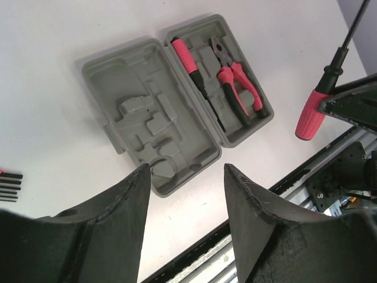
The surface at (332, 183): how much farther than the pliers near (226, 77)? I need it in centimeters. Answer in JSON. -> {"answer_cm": 9}
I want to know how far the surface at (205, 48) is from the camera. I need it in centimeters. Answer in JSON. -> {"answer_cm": 37}
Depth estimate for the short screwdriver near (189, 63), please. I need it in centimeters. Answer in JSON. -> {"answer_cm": 35}
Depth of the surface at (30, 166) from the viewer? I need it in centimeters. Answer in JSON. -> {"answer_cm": 27}
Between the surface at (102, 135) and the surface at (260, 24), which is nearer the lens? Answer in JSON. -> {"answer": "surface at (102, 135)"}
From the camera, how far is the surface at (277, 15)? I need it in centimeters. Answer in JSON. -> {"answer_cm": 47}
